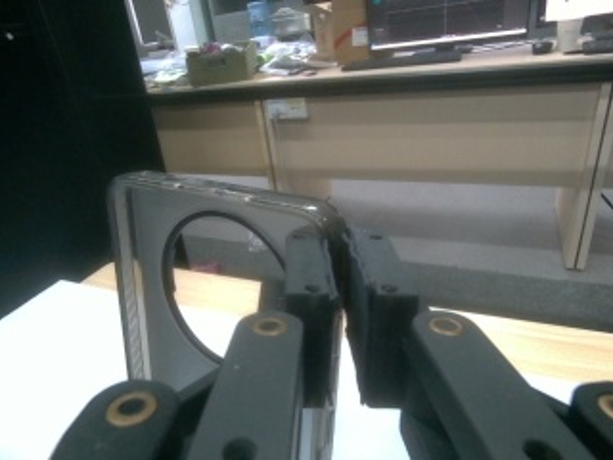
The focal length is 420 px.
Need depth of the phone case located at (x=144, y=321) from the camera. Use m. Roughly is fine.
0.2
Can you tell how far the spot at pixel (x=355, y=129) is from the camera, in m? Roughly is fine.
1.6
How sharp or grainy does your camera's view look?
Somewhat soft and grainy
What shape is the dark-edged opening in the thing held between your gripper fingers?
Round, like a circle
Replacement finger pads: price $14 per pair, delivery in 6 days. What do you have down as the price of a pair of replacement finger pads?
$14 per pair
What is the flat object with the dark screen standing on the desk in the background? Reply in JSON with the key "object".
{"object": "computer monitor"}
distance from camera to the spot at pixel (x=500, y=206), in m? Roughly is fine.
2.1
